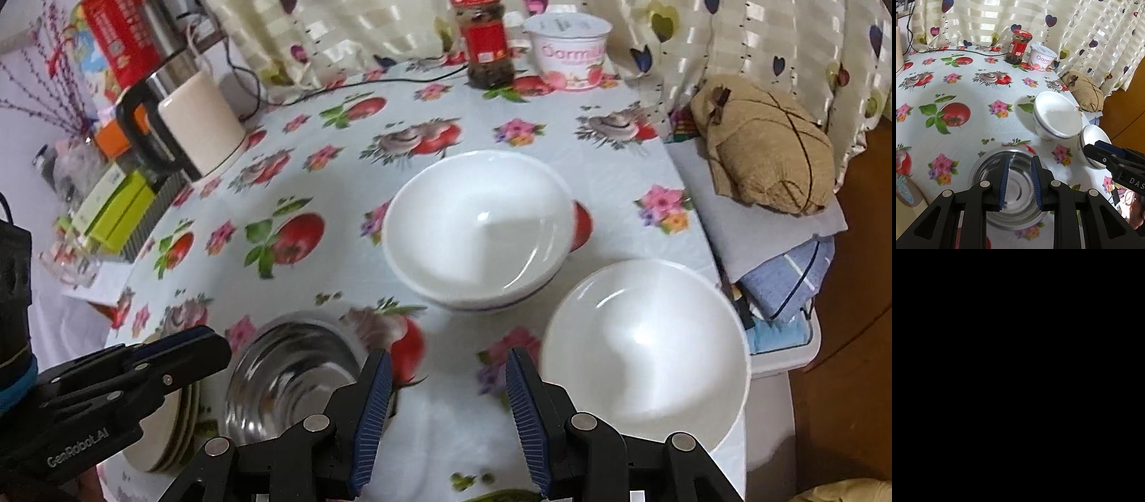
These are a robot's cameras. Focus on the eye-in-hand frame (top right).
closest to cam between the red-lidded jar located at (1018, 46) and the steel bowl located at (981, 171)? steel bowl
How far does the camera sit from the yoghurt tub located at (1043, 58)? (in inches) 16.6
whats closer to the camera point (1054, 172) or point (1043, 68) point (1054, 172)
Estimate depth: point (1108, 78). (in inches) 27.3
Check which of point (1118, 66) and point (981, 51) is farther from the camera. point (1118, 66)
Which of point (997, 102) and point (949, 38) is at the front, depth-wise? point (997, 102)
